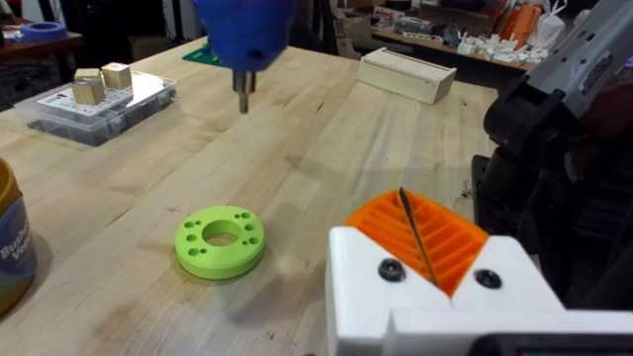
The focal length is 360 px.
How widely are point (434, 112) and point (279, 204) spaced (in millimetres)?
476

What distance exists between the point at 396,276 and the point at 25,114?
2.033 feet

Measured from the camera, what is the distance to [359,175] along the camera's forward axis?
54.0 cm

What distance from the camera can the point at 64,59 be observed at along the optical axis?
1.553m

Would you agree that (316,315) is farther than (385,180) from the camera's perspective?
No

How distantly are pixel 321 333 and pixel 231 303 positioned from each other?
0.288ft

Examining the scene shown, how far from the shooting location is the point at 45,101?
521 mm

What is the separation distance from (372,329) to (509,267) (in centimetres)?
5.4

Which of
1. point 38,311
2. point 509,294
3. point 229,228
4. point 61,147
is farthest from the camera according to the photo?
point 61,147

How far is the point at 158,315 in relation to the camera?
12.47 inches

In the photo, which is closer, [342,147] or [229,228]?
[229,228]

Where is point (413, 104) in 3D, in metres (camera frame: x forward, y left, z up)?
(0.803, -0.224, 0.172)

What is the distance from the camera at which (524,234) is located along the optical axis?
1.475 feet

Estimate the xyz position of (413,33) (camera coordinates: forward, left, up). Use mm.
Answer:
(1983, -552, 818)

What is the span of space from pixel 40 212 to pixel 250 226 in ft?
0.774

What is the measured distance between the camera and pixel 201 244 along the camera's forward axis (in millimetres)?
362

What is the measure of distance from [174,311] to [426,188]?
1.234ft

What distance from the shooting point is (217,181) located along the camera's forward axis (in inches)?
19.15

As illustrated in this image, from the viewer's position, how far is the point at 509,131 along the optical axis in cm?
43.7

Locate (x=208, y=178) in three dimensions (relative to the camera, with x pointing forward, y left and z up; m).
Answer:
(0.488, 0.143, 0.004)

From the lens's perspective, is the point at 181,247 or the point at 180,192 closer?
the point at 181,247

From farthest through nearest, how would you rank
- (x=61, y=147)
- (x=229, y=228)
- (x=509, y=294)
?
(x=61, y=147), (x=229, y=228), (x=509, y=294)

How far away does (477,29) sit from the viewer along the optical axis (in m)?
2.010
